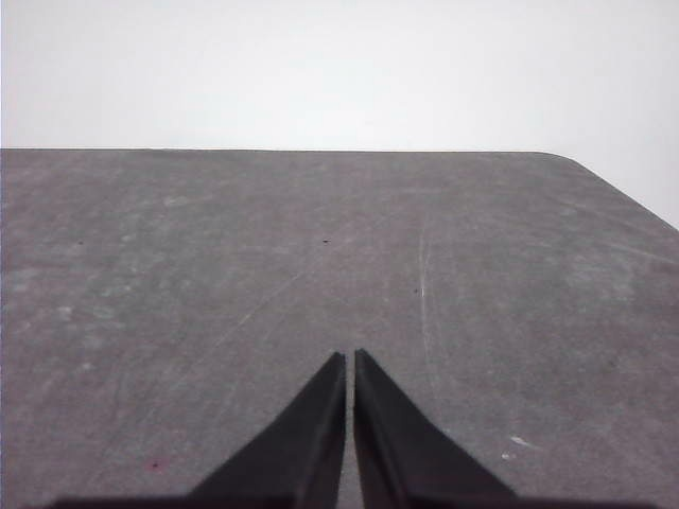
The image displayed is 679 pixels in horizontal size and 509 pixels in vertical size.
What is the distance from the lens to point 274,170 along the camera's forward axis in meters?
0.643

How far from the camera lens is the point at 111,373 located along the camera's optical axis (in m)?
0.301

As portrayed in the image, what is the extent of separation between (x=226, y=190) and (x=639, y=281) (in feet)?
1.436

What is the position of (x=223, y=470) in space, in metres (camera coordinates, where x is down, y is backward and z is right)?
(0.033, -0.073, -0.019)

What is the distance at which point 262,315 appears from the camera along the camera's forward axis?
0.358 meters

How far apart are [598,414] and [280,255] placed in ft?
0.910

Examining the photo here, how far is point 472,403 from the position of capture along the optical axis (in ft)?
0.952

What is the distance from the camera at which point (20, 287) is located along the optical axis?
0.380 metres

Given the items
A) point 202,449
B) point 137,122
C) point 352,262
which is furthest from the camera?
point 137,122

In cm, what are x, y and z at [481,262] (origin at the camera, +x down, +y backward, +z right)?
(0.9, -44.0, 12.1)

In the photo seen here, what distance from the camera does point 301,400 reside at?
9.7 cm

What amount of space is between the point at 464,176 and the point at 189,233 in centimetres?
36.5

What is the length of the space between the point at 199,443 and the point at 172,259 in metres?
0.210

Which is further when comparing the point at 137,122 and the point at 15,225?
the point at 137,122

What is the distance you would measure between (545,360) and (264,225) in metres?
0.294

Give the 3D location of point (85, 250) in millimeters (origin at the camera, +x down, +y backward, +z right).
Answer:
(-2, -433, -236)

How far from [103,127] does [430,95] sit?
0.467 meters

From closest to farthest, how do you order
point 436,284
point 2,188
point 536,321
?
point 536,321 → point 436,284 → point 2,188

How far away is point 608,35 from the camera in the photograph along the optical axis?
65.4 centimetres

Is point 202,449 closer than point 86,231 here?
Yes

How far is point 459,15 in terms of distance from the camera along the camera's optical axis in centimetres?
63.6

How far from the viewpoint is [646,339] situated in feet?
1.144

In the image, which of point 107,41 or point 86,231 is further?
point 107,41
